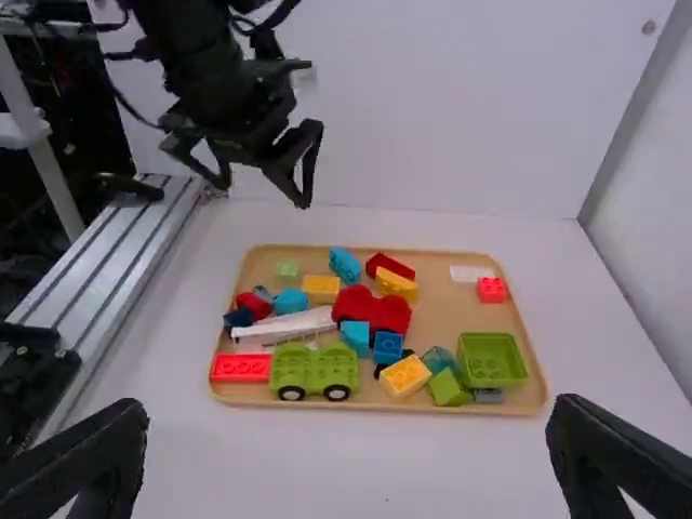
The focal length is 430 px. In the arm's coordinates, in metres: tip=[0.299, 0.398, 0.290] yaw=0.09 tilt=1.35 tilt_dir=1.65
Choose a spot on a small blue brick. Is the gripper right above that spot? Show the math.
Small blue brick: at (387, 350)
Spot straight below the gripper: below the image
Gap right in the image ≈ 0.059 m
Gap up in the image ≈ 0.264 m
Image right, in the arm's axes = (cos(yaw), sin(yaw)) = (cos(0.09), sin(0.09)) = (0.996, 0.090)
Image up, in the arm's axes = (-sin(yaw), cos(yaw)) = (-0.090, 0.996)
Move = gap right × image right + gap up × image up = 0.059 × (0.996, 0.090) + 0.264 × (-0.090, 0.996) = (0.035, 0.268) m
New position = tip + move = (0.299, 0.398) + (0.035, 0.268) = (0.334, 0.666) m
Length of the move = √(0.035² + 0.268²) = 0.270 m
Lined up (within 0.02 m)? 0.270 ≥ 0.02, so no
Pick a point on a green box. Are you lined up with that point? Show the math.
Green box: at (489, 357)
Spot straight below the gripper: below the image
Gap right in the image ≈ 0.173 m
Gap up in the image ≈ 0.253 m
Image right, in the arm's axes = (cos(yaw), sin(yaw)) = (cos(0.09), sin(0.09)) = (0.996, 0.090)
Image up, in the arm's axes = (-sin(yaw), cos(yaw)) = (-0.090, 0.996)
Move = gap right × image right + gap up × image up = 0.173 × (0.996, 0.090) + 0.253 × (-0.090, 0.996) = (0.150, 0.268) m
New position = tip + move = (0.299, 0.398) + (0.150, 0.268) = (0.449, 0.666) m
Length of the move = √(0.150² + 0.268²) = 0.307 m
Lined up (within 0.02 m)? 0.307 ≥ 0.02, so no
